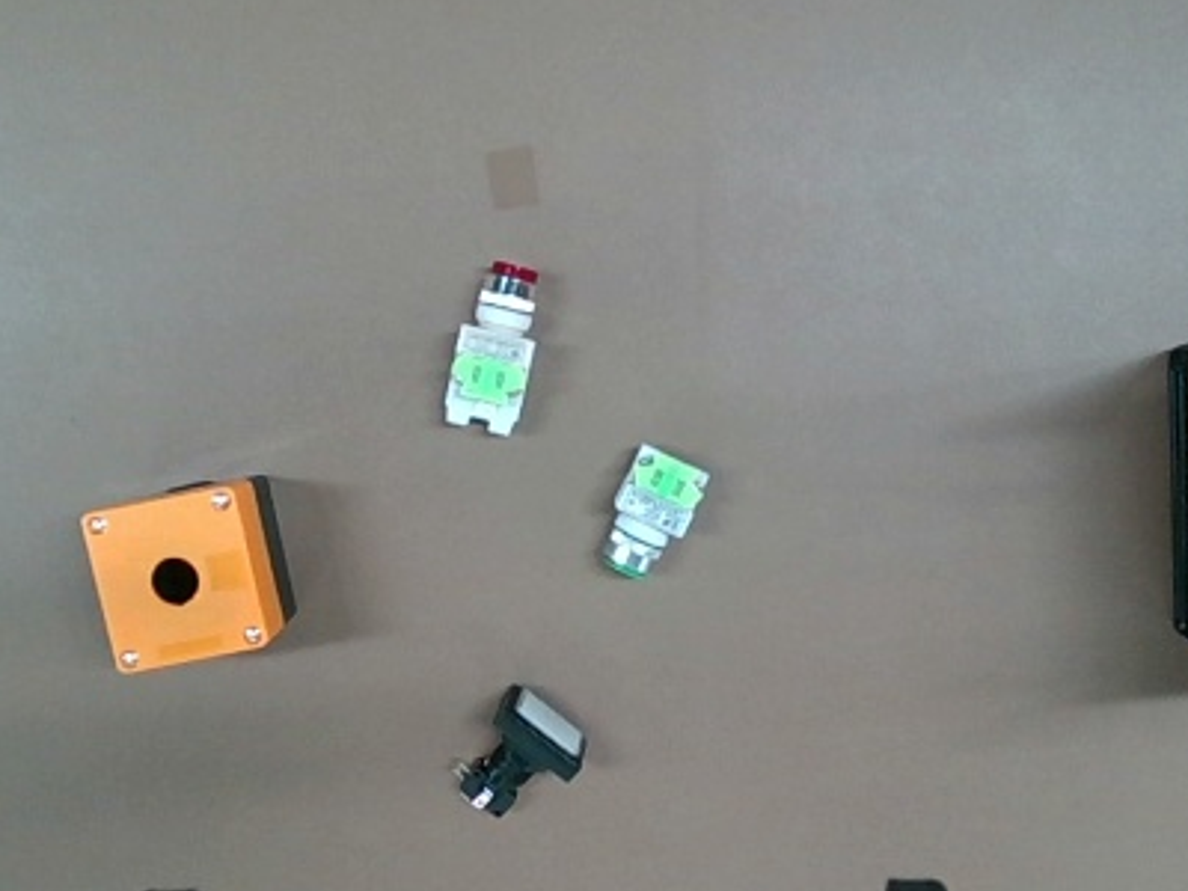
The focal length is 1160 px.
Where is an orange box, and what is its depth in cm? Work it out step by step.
Pixel: (188, 559)
Opposite edges: (100, 595), (279, 554)
Span in pixels = sqrt((279 - 100)^2 + (595 - 554)^2) = 184 px
Actual span ≈ 8.2 cm
Distance from the camera = focal length * actual span / span in pixels = 1160 * 8.2 / 184 = 51.7 cm
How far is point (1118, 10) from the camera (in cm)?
59.0
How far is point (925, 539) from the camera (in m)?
0.614
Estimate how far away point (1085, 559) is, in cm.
62.0
